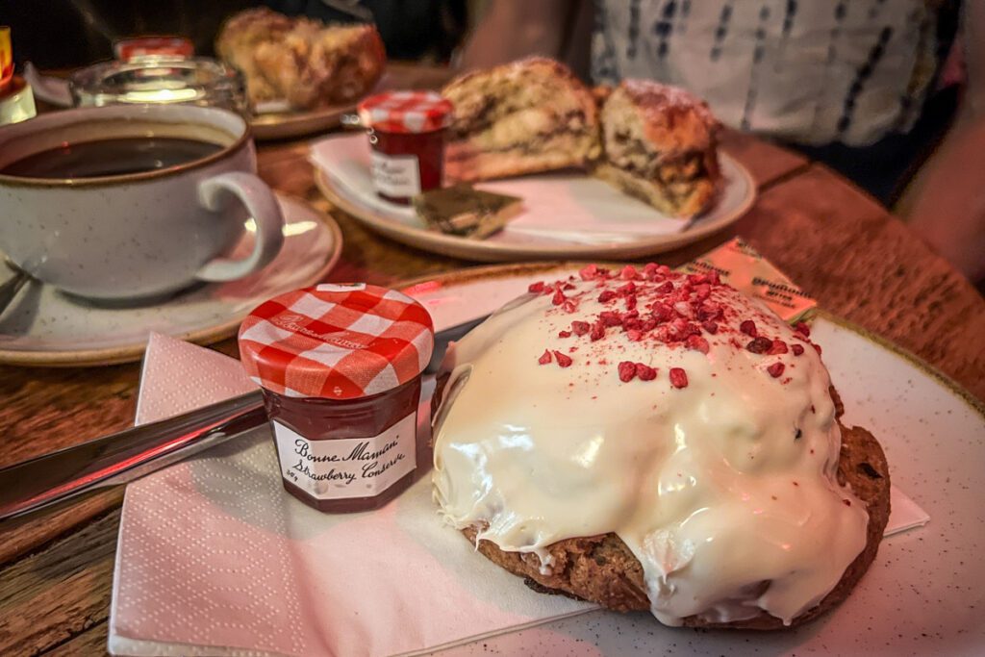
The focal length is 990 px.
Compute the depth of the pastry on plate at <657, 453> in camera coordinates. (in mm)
219mm
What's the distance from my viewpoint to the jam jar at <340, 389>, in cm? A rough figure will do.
22cm
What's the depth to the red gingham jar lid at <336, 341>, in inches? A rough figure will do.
9in
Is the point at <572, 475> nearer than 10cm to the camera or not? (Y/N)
N
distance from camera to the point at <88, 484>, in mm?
228mm
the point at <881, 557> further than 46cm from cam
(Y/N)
N
